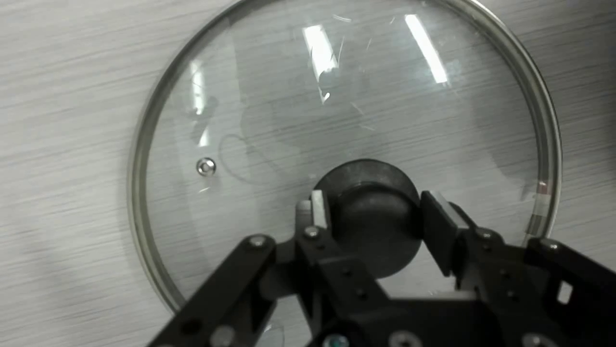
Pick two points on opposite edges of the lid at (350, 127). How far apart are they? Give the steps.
Physical size ≈ 24.2 cm
Endpoints: (130, 170), (546, 90)
Size in the image = √((546 − 130)² + (170 − 90)²) = 424 px
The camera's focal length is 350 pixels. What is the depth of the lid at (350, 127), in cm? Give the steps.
Distance = focal length × physical size ÷ size in the image = 350 × 24.2 ÷ 424 = 20.0 cm
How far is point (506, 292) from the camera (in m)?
0.091
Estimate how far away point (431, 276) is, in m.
0.248
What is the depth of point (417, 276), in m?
0.248
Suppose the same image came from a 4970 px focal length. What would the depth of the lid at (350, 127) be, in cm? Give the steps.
Distance = focal length × physical size ÷ size in the image = 4970 × 24.2 ÷ 424 = 283.7 cm
